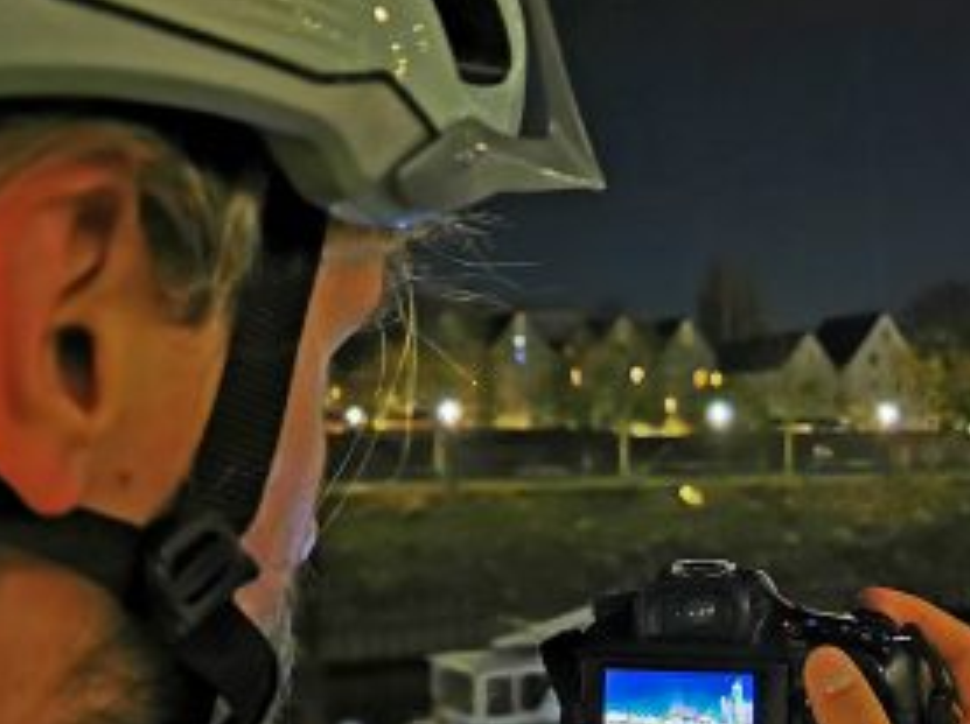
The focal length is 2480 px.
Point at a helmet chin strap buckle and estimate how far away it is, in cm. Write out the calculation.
Location: (190, 571)
Endpoints: (155, 631), (222, 519)
Apparent size = sqrt((222 - 155)^2 + (631 - 519)^2) = 131 px
Actual size: about 3.6 cm
Distance from the camera = focal length * actual size / apparent size = 2480 * 3.6 / 131 = 68.2 cm
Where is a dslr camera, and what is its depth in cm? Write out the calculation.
Location: (730, 701)
Endpoints: (558, 697), (954, 708)
Apparent size = sqrt((954 - 558)^2 + (708 - 697)^2) = 396 px
Actual size: about 13.0 cm
Distance from the camera = focal length * actual size / apparent size = 2480 * 13.0 / 396 = 81.4 cm
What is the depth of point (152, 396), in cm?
68.2
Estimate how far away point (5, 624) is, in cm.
67.1
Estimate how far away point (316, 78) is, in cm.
69.4
